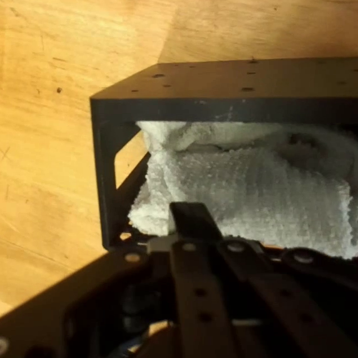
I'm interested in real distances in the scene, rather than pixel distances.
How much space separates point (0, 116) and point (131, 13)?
14.7 cm

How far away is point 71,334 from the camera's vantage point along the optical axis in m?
0.093

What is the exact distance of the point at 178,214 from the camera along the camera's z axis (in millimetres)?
158

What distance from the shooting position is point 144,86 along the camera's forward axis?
201 millimetres

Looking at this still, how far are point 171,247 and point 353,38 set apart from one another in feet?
0.691

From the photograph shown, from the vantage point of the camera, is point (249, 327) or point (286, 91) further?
point (286, 91)

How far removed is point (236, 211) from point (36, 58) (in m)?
0.215

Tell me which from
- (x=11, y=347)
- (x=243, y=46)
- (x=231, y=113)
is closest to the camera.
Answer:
(x=11, y=347)

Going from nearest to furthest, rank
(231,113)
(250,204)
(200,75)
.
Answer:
1. (231,113)
2. (250,204)
3. (200,75)

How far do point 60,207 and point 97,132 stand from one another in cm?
19.7

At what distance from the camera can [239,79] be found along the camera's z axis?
0.212 meters

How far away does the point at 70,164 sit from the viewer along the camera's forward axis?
34.3 cm

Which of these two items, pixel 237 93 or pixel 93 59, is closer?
pixel 237 93

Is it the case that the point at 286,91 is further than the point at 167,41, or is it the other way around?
the point at 167,41

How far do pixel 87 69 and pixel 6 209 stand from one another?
0.162m

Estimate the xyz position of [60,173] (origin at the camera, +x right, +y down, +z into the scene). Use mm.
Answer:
(-104, -5, 347)

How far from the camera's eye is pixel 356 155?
0.205 m

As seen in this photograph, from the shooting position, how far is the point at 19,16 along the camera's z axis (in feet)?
0.994

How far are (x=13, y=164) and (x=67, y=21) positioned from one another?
0.137 m

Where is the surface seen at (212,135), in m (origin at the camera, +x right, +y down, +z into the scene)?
(0.017, -0.024, 0.224)

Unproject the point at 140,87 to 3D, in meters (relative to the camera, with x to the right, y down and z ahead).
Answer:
(-0.019, -0.045, 0.198)

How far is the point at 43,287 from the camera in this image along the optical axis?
40.0 cm

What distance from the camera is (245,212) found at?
19.3 cm
